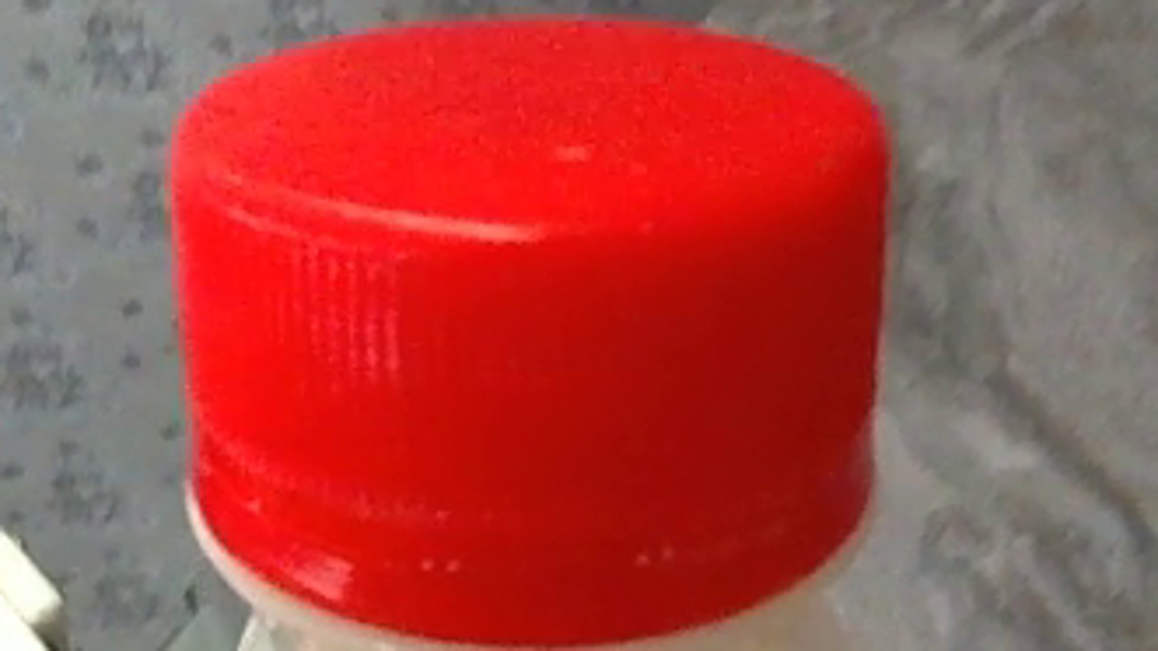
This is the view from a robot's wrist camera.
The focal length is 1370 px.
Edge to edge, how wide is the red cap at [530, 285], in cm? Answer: 2.9 cm or so.
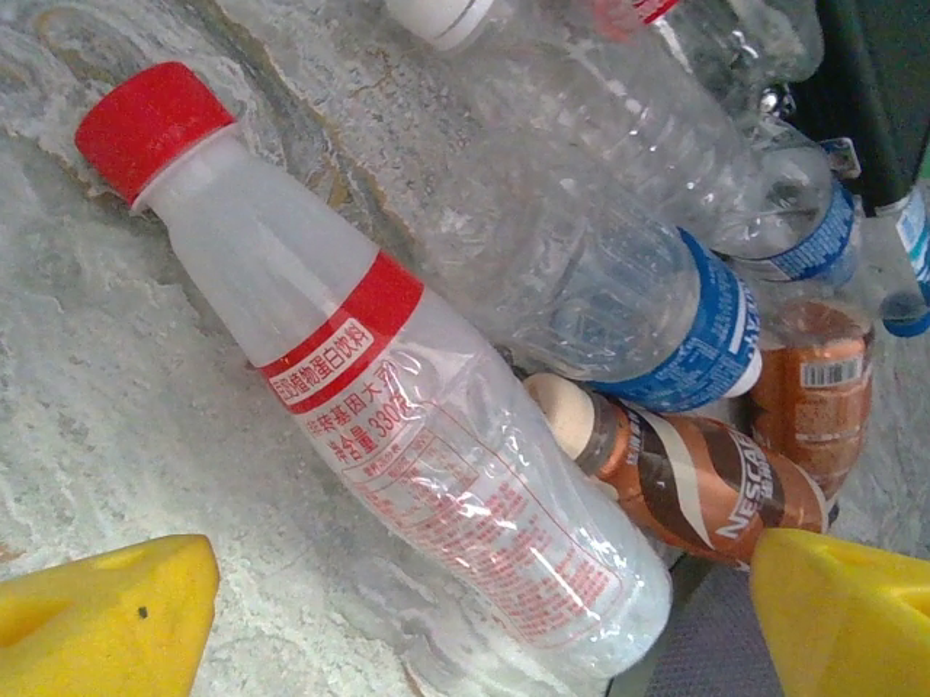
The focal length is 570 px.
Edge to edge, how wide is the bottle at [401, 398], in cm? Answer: 4.7 cm or so.
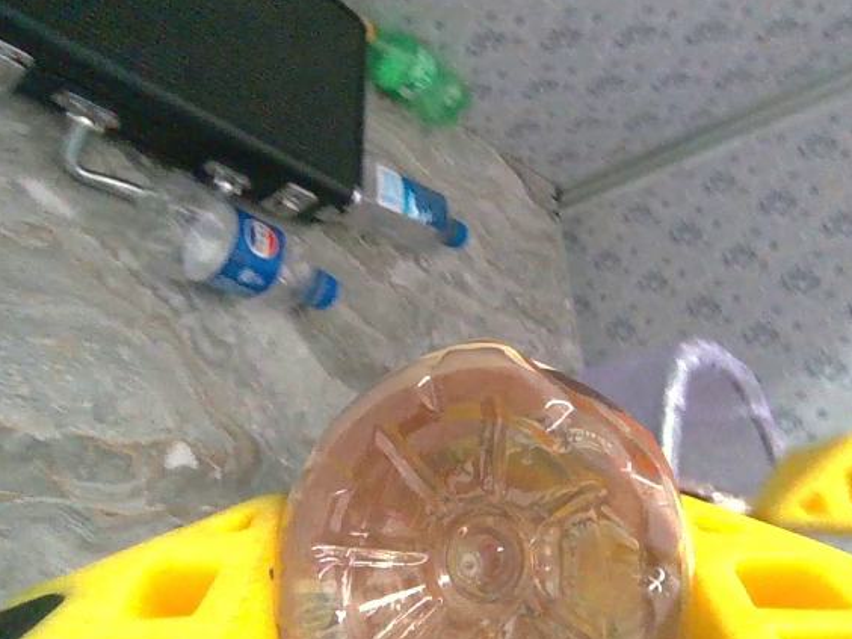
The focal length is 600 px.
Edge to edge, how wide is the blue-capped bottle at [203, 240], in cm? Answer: 5.4 cm or so.
